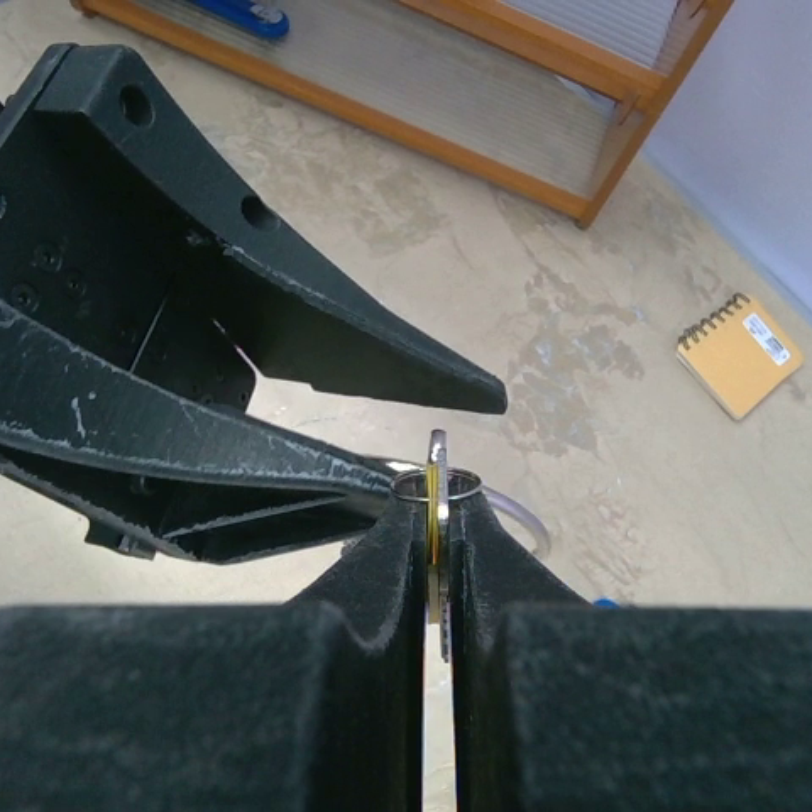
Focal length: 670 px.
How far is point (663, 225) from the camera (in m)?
0.629
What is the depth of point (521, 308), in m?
0.560
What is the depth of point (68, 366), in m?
0.117
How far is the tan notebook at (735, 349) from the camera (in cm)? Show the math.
Physical size: about 8.4 cm
Endpoints: (707, 318), (772, 391)
Size in the image = sqrt((772 - 707)^2 + (391 - 318)^2) = 98 px
Distance from the camera = focal length * physical size / size in the image = 670 * 8.4 / 98 = 57.4 cm
